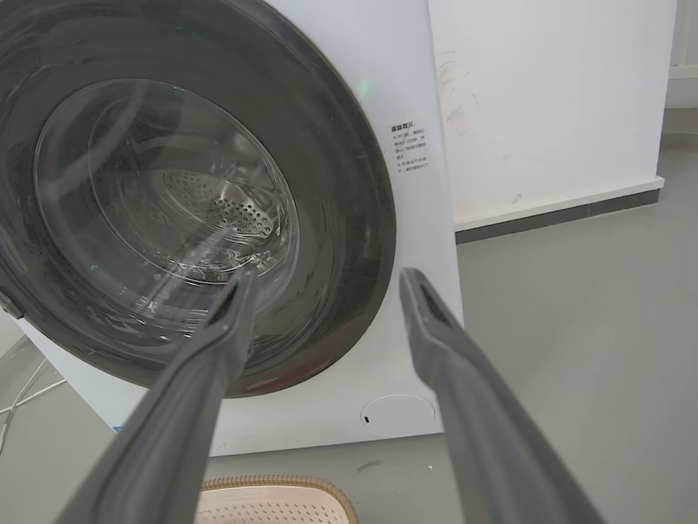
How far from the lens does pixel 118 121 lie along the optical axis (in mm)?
362

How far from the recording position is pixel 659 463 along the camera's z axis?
503mm

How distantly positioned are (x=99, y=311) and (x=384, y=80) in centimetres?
44.6

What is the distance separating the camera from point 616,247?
2.945 ft

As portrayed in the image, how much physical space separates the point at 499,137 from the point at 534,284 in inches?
14.67

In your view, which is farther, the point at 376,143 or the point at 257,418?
the point at 257,418

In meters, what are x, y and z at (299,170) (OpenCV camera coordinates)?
(-0.047, -0.087, 0.336)

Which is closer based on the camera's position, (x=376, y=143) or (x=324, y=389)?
(x=376, y=143)

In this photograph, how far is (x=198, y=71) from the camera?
0.971 ft

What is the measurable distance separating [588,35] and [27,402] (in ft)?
5.74

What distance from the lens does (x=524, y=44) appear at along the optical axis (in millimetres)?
805

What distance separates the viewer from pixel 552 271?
885mm

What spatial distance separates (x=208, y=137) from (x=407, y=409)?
47.6cm

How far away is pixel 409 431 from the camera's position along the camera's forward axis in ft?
1.96

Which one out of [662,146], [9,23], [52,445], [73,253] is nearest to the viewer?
[9,23]

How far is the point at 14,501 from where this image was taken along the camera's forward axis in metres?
0.69

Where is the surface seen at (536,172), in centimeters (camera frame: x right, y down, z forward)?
(48.9, -23.6, 96.8)

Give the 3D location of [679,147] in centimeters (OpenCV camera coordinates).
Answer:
(108.5, -37.7, 121.0)

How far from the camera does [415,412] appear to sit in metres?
0.57

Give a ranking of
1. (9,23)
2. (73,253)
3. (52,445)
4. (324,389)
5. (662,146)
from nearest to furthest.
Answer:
(9,23), (73,253), (324,389), (52,445), (662,146)

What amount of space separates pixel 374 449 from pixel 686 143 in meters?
1.40

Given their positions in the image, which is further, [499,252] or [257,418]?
[499,252]

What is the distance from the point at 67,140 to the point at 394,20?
361 mm
